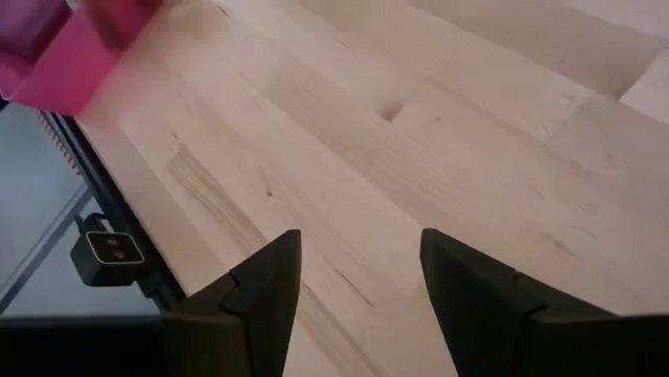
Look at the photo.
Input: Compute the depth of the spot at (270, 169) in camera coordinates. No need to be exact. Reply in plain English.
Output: Close to 31 centimeters.
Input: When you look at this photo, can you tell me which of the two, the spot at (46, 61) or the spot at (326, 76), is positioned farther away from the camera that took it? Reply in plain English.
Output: Farther: the spot at (46, 61)
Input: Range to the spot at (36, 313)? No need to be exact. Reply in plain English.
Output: 170 centimeters, roughly.
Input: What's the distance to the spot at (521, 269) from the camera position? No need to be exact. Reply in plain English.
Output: Roughly 22 centimeters.
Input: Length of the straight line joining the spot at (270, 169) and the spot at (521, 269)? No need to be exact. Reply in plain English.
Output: I'd say 21 centimeters.
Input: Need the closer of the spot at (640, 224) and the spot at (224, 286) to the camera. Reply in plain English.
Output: Should be the spot at (224, 286).
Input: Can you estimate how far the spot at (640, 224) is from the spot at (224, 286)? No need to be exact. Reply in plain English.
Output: They're about 24 centimeters apart.
